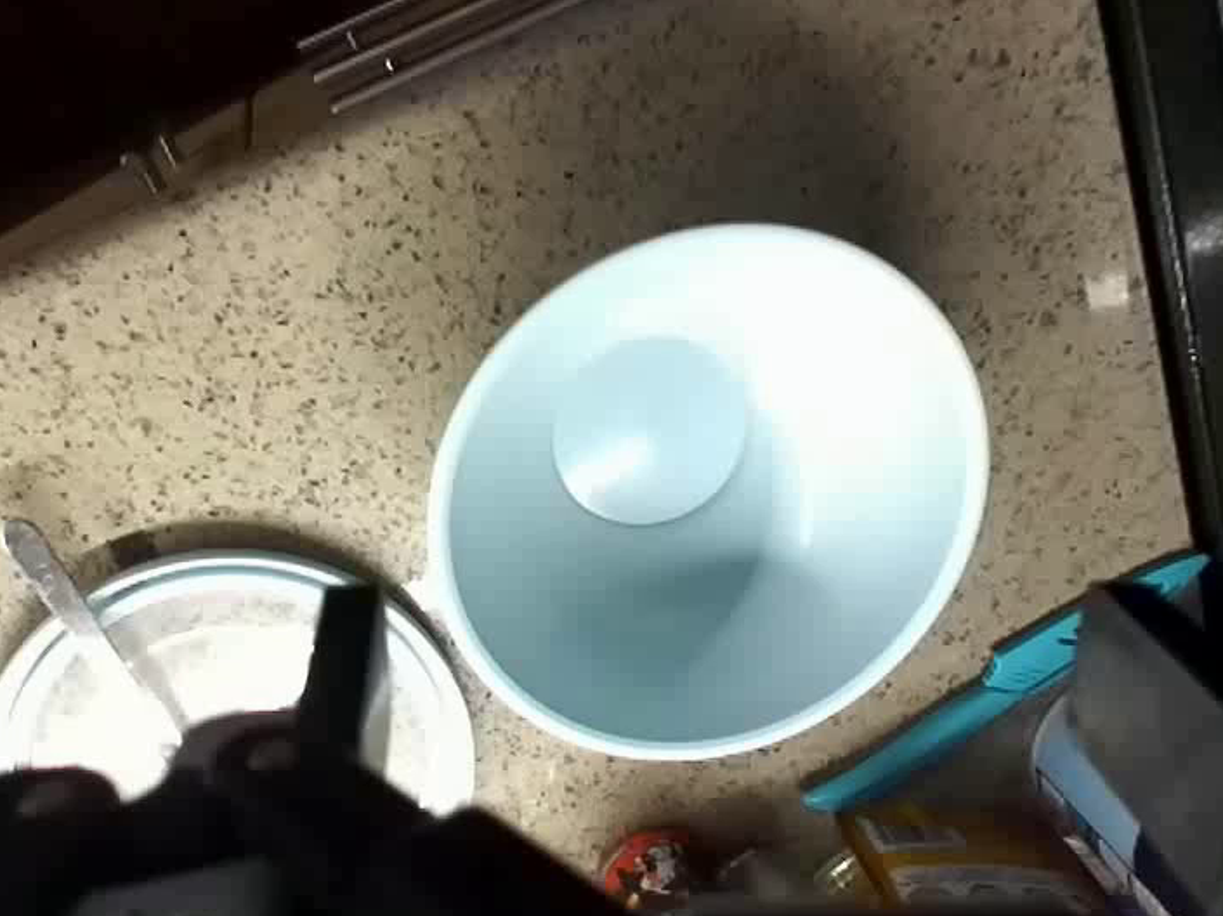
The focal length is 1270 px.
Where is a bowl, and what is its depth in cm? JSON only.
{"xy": [713, 460], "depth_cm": 48.4}
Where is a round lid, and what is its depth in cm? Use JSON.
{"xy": [205, 613], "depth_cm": 47.5}
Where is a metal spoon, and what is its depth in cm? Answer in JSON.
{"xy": [28, 547], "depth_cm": 44.0}
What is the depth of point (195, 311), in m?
0.432
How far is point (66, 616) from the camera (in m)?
0.464
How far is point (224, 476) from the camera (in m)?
0.457
